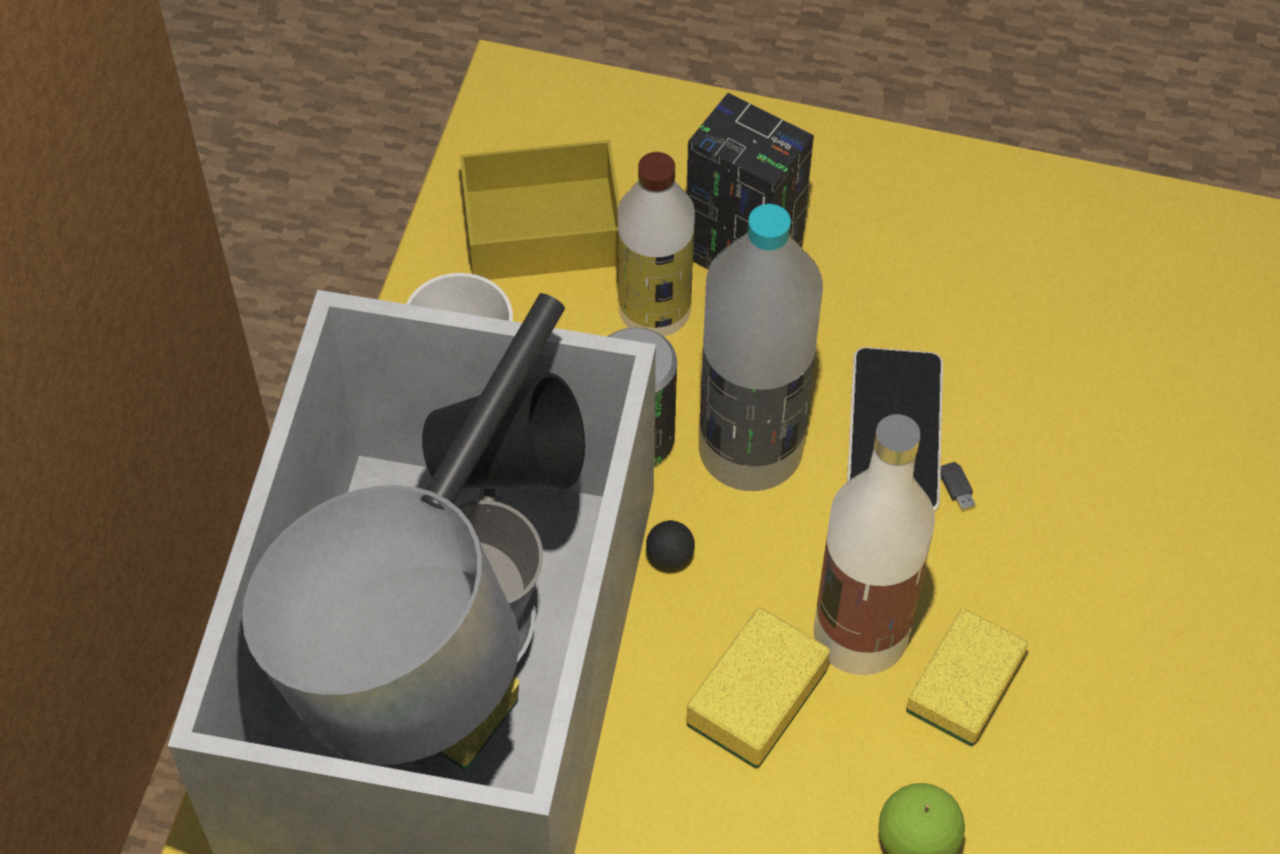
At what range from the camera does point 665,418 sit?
1836mm

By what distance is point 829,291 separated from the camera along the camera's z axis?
1.987m

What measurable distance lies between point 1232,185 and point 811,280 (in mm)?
1710

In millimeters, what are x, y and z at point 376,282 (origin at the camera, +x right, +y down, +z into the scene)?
(-363, -199, 3131)

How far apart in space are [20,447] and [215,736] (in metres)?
0.650

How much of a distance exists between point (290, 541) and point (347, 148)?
1747 mm

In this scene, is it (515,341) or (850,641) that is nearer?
(515,341)

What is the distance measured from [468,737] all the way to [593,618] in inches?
4.84

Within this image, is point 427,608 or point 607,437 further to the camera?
point 607,437

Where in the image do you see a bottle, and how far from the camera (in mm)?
[758, 354], 1708 mm

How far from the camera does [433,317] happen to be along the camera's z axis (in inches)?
67.11

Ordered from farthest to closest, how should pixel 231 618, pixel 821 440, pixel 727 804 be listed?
1. pixel 821 440
2. pixel 727 804
3. pixel 231 618

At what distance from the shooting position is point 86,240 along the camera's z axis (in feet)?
7.170

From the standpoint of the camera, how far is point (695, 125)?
2085 mm

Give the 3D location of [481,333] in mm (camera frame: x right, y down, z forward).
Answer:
(-119, -70, 1701)

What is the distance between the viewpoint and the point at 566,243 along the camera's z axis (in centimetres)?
196.3

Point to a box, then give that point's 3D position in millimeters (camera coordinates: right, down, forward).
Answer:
[744, 174], at (85, -206, 1858)

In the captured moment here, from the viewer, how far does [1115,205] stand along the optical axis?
2038mm

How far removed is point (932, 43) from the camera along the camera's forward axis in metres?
3.363
